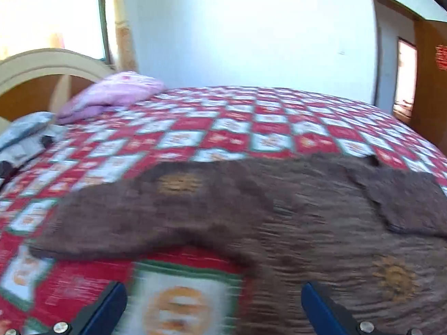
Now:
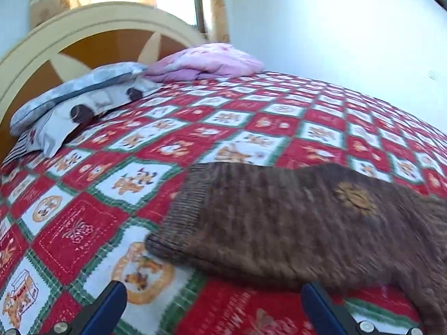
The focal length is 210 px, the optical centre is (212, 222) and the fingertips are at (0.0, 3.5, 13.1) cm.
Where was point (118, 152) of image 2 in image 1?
[26, 197]
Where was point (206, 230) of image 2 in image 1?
[57, 235]
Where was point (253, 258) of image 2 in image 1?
[78, 245]
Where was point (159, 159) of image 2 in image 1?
[49, 196]
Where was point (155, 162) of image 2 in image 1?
[46, 199]
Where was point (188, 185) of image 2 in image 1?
[56, 210]
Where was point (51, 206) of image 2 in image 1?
out of view
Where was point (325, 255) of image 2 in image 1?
[125, 233]
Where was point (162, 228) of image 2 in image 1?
[37, 240]
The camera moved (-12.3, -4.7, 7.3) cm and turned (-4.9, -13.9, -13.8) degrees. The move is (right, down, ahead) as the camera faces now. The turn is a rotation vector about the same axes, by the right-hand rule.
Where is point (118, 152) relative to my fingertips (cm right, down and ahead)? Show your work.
Match in image 1: (26, 197)
Lens distortion: too large to triangulate
Depth by eye ~ 29.3 cm
Right of the camera ~ -14.7 cm
Down from the camera ~ -11.0 cm
From the fingertips = (right, down, depth) - fingertips = (-14.7, -11.0, 29.3) - (0.0, 3.5, 13.1) = (-14.7, -14.5, 16.2) cm
Between the fingers? no
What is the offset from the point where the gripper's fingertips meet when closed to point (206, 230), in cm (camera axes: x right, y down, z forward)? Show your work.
Match in image 1: (57, 235)
Lens distortion: too large to triangulate
Depth by eye ~ 16.5 cm
Right of the camera = (x - centre x) * depth / focal length = (206 - 212) * 16.5 / 210 = -0.5 cm
Down from the camera = (y - centre y) * depth / focal length = (230 - 222) * 16.5 / 210 = 0.6 cm
From the fingertips = (right, down, depth) - fingertips = (-0.5, 0.6, 16.5) - (0.0, 3.5, 13.1) = (-0.5, -2.9, 3.4) cm
Between the fingers? no
